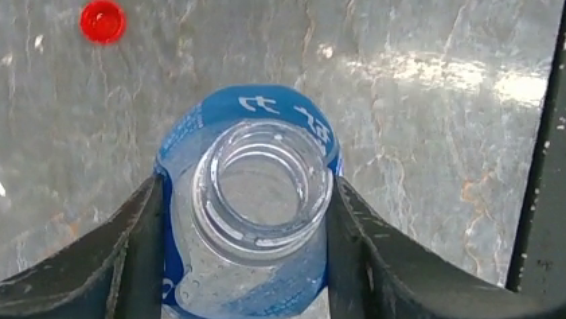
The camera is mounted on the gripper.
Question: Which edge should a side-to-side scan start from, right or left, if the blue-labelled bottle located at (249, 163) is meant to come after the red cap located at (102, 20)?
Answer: left

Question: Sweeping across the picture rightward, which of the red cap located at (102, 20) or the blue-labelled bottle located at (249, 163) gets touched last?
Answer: the blue-labelled bottle

